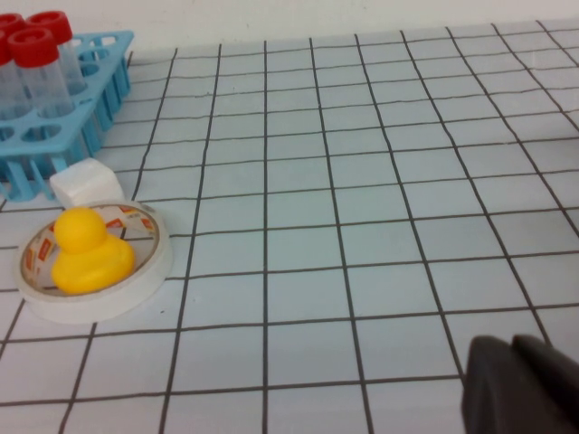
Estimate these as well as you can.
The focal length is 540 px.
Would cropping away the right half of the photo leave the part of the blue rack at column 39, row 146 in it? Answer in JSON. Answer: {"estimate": "yes"}
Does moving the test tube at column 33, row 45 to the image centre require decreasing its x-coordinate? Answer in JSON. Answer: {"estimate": "no"}
